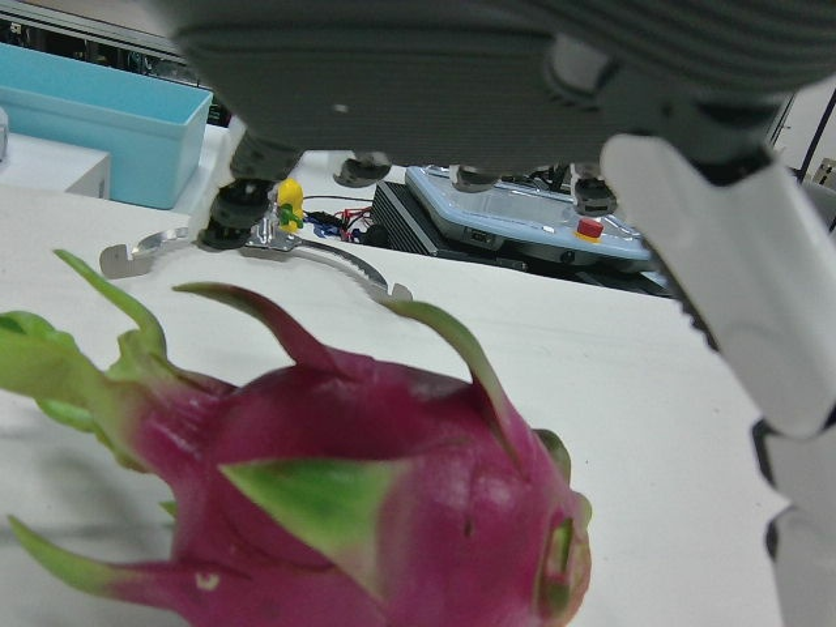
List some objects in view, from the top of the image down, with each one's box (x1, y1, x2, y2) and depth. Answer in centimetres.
- light blue plastic bin: [0, 44, 212, 209], 64.8 cm
- white box: [0, 133, 111, 199], 55.9 cm
- pink dragon fruit: [0, 252, 590, 627], 12.2 cm

